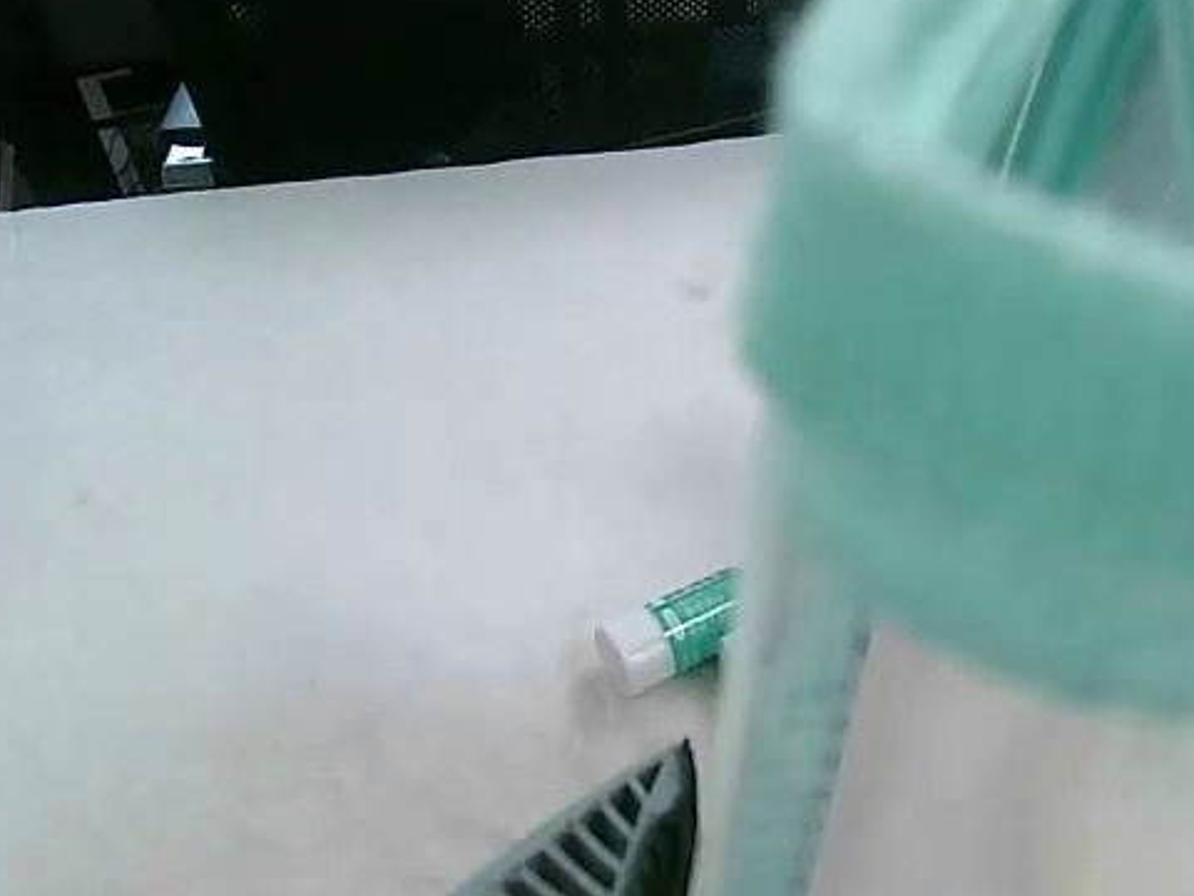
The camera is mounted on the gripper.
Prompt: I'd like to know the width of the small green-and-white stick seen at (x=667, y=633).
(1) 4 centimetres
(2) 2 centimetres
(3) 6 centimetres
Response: (2) 2 centimetres

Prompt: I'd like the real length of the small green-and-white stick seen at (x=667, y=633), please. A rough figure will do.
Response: 3 centimetres

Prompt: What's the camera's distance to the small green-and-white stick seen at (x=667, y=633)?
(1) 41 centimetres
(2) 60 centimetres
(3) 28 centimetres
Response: (3) 28 centimetres

